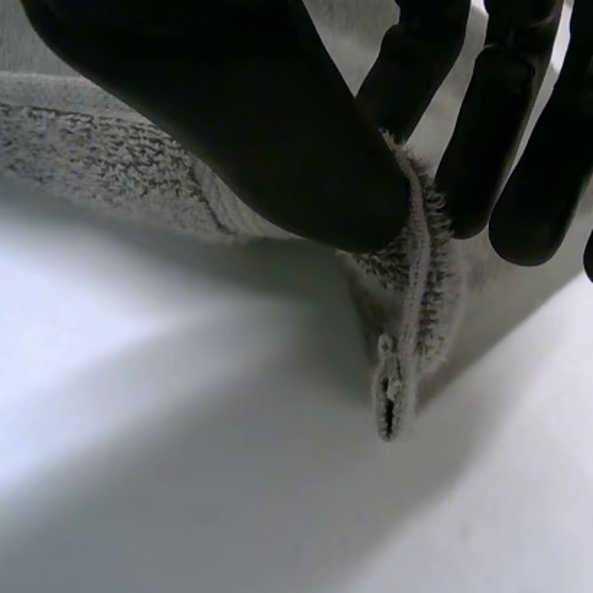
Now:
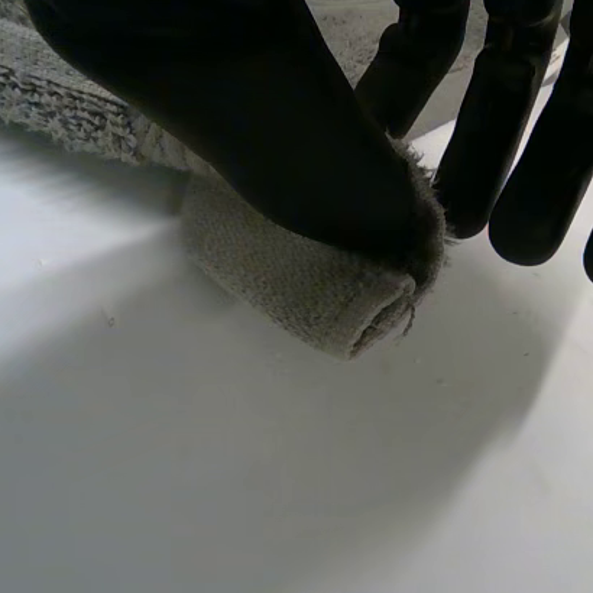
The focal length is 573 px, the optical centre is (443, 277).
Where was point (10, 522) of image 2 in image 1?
out of view
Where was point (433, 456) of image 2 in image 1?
out of view
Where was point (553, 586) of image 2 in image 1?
out of view
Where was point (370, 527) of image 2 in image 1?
out of view
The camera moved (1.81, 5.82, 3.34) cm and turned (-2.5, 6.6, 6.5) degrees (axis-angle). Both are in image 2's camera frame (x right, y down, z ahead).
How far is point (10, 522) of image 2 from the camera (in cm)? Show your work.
Match in image 1: out of view, so can't triangulate
Estimated depth ≈ 8.2 cm
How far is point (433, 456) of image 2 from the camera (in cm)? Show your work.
Match in image 1: out of view, so can't triangulate
Estimated depth ≈ 12.4 cm
